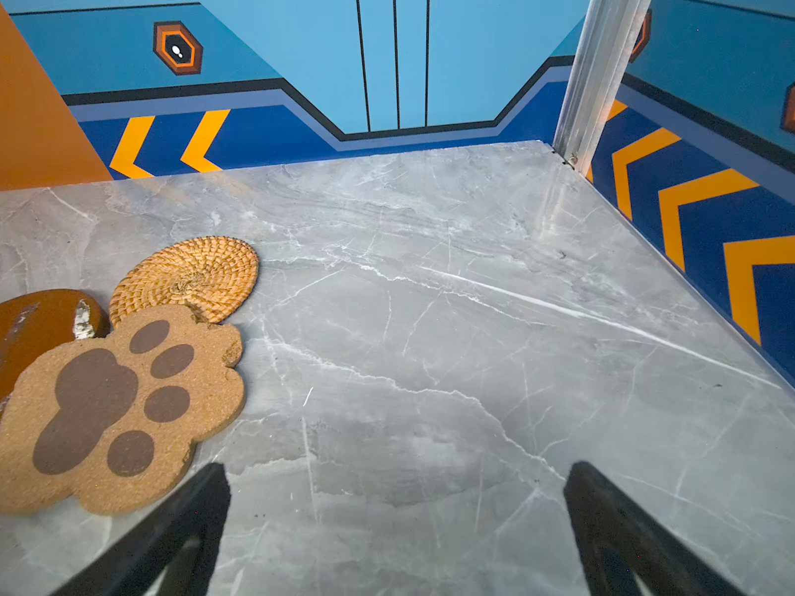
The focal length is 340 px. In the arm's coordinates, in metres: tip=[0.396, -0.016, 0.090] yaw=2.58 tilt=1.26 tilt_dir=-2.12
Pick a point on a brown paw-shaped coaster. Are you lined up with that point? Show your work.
Brown paw-shaped coaster: at (116, 402)
Spot straight below the gripper: (403, 544)
Offset right in the picture ≈ -0.163 m
Offset up in the picture ≈ 0.062 m
Picture right, in the arm's axes = (cos(yaw), sin(yaw)) = (cos(2.58), sin(2.58)) = (-0.846, 0.533)
Picture up, in the arm's axes = (-sin(yaw), cos(yaw)) = (-0.533, -0.846)
Move = offset right · picture right + offset up · picture up = -0.163 · (-0.846, 0.533) + 0.062 · (-0.533, -0.846) = (0.105, -0.139) m
New position = tip + move = (0.396, -0.016) + (0.105, -0.139) = (0.501, -0.155) m
Distance to move = √(0.105² + (-0.139)²) = 0.174 m
Lined up (within 0.02 m)? 0.174 ≥ 0.02, so no
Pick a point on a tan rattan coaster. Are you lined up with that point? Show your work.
Tan rattan coaster: at (202, 274)
Spot straight below the gripper: (403, 544)
Offset right in the picture ≈ -0.158 m
Offset up in the picture ≈ 0.167 m
Picture right, in the arm's axes = (cos(yaw), sin(yaw)) = (cos(2.58), sin(2.58)) = (-0.846, 0.533)
Picture up, in the arm's axes = (-sin(yaw), cos(yaw)) = (-0.533, -0.846)
Move = offset right · picture right + offset up · picture up = -0.158 · (-0.846, 0.533) + 0.167 · (-0.533, -0.846) = (0.045, -0.225) m
New position = tip + move = (0.396, -0.016) + (0.045, -0.225) = (0.441, -0.241) m
Distance to move = √(0.045² + (-0.225)²) = 0.229 m
Lined up (within 0.02 m)? 0.229 ≥ 0.02, so no
